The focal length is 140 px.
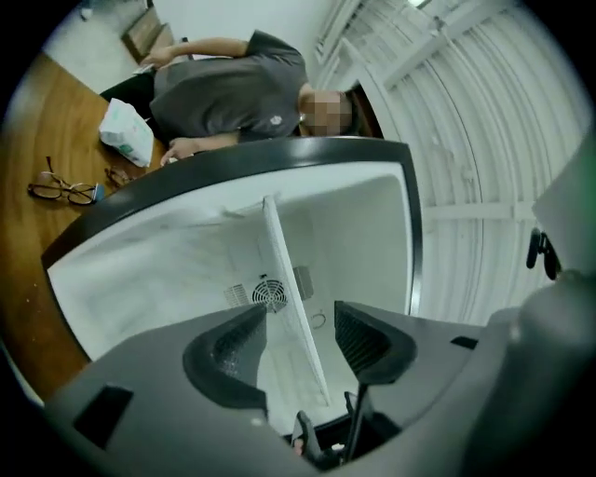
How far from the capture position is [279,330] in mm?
310

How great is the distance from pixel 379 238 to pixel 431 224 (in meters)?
1.943

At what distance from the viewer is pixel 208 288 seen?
0.853 ft

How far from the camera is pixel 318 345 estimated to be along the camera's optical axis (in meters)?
0.322

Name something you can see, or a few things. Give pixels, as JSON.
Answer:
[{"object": "thin white shelf", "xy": [285, 279]}]

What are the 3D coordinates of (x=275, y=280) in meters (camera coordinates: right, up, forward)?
(-0.056, -0.096, 0.294)

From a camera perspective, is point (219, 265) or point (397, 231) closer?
point (397, 231)

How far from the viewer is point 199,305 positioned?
252 mm

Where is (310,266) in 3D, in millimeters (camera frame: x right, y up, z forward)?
(22, -70, 320)

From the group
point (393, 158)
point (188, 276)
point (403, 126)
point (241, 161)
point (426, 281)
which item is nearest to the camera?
point (241, 161)

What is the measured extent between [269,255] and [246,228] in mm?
73

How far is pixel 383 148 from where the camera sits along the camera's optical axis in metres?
0.099

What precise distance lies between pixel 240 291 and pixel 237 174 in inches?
10.61

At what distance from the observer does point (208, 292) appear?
26.1 cm

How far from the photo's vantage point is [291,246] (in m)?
0.307

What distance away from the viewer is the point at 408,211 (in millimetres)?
112

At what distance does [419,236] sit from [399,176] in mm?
63

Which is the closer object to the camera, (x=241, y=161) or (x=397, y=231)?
(x=241, y=161)
